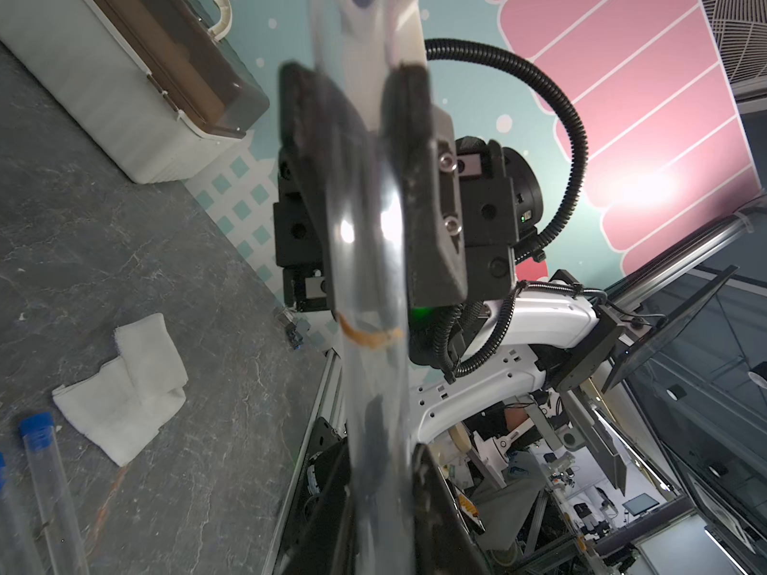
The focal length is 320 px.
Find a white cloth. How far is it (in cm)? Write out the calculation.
Position in the image: (120, 406)
Edge pixels: (109, 361), (166, 421)
Size in the image = √((166 - 109)² + (421 - 361)²) = 83 px
Actual size ≈ 7.4 cm
Depth = focal length · actual size / size in the image = 320 · 7.4 / 83 = 28.5 cm
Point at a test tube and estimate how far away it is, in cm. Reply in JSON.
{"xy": [37, 428], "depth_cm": 22.1}
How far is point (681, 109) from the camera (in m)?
0.61
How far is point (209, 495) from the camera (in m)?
0.31
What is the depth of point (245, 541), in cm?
31.5
